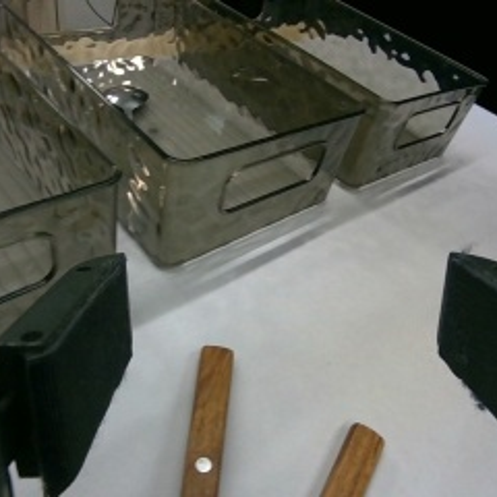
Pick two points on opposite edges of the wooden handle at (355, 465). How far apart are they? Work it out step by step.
Actual size ≈ 1.6 cm
Edge pixels: (338, 458), (372, 473)
Apparent size = √((372 − 338)² + (473 − 458)²) = 37 px
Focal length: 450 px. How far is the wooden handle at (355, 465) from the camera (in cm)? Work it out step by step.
Depth = focal length × actual size / apparent size = 450 × 1.6 / 37 = 19.5 cm
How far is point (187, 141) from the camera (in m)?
0.359
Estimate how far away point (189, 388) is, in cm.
21.3
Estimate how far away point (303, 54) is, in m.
0.343
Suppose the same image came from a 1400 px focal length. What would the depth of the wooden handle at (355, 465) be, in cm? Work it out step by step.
Depth = focal length × actual size / apparent size = 1400 × 1.6 / 37 = 60.5 cm
